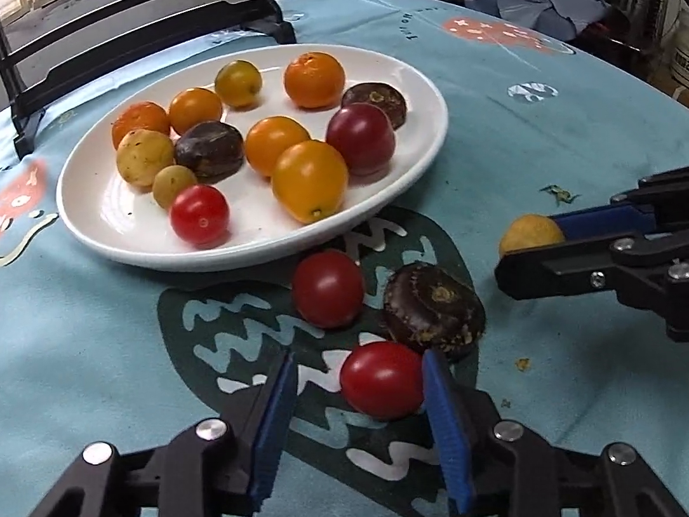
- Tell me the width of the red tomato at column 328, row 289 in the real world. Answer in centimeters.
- 2.9 cm wide.
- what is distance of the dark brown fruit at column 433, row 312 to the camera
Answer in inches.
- Around 5.5 in.
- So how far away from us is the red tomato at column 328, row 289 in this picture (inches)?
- 5.9 in, roughly.
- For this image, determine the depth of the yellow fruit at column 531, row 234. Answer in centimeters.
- 13.4 cm from the camera.
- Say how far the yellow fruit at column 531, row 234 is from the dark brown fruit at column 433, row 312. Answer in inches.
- The distance is about 1.8 in.
